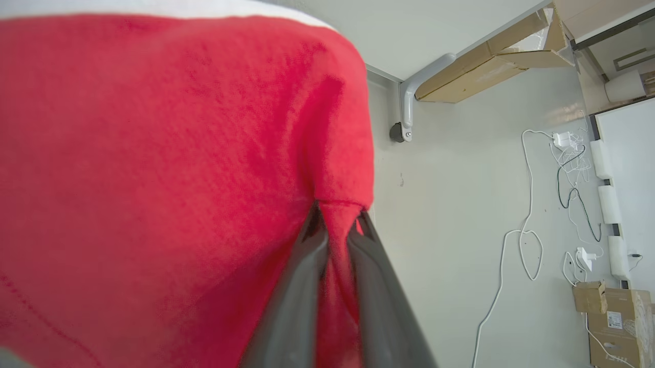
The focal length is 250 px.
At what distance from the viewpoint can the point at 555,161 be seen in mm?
1811

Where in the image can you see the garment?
(178, 153)

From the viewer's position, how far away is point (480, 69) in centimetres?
78.0

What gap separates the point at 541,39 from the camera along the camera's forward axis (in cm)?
74.5

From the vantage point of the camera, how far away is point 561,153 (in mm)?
1912

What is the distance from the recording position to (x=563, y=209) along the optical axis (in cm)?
173.2

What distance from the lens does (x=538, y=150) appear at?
164.0 cm

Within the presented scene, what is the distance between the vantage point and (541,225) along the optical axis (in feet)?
4.83
